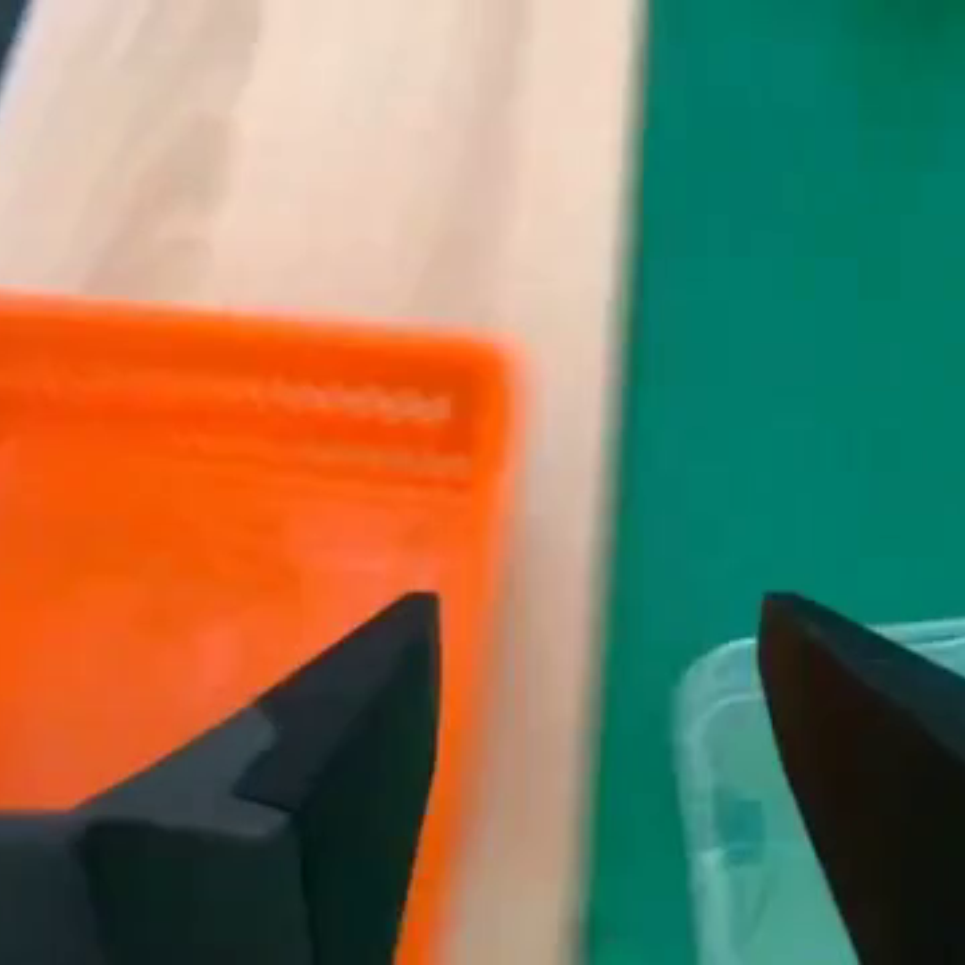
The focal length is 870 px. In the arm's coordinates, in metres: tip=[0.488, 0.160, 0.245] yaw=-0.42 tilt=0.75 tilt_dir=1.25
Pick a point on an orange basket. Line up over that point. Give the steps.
Orange basket: pixel (46, 510)
Spot straight below the gripper: (608, 780)
Gap right in the image: about -0.134 m
Gap up in the image: about 0.053 m
Image right, in the arm's axes = (cos(yaw), sin(yaw)) = (cos(-0.42), sin(-0.42)) = (0.913, -0.408)
Image up, in the arm's axes = (-sin(yaw), cos(yaw)) = (0.408, 0.913)
Move = gap right * image right + gap up * image up = -0.134 * (0.913, -0.408) + 0.053 * (0.408, 0.913) = (-0.101, 0.103) m
Target = tip + move = (0.488, 0.160) + (-0.101, 0.103) = (0.387, 0.263) m
Length of the move = sqrt((-0.101)^2 + 0.103^2) = 0.144 m
Already lined up (within 0.02 m)? 0.144 >= 0.02, so no
